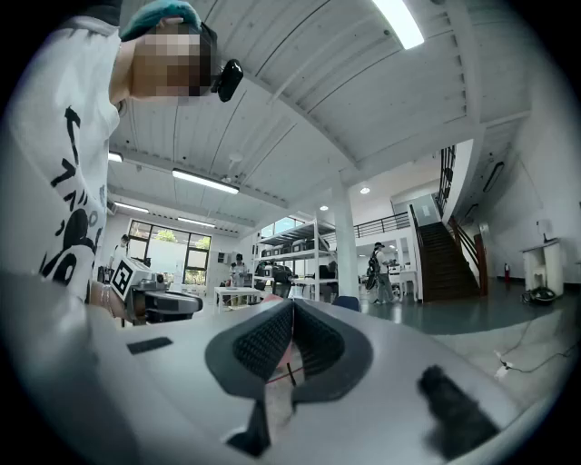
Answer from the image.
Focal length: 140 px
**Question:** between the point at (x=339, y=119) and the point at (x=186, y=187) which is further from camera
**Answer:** The point at (x=186, y=187), it's more distant.

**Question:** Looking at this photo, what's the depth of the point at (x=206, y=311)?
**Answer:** Close to 2.90 metres.

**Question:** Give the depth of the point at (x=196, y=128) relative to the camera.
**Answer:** Roughly 1.41 metres from the viewpoint.

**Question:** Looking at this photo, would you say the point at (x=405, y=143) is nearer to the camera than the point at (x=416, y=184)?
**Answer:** yes

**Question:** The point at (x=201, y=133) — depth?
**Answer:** Its depth is about 1.51 metres.

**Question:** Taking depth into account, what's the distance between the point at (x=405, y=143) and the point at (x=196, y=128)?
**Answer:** Around 3.03 metres.

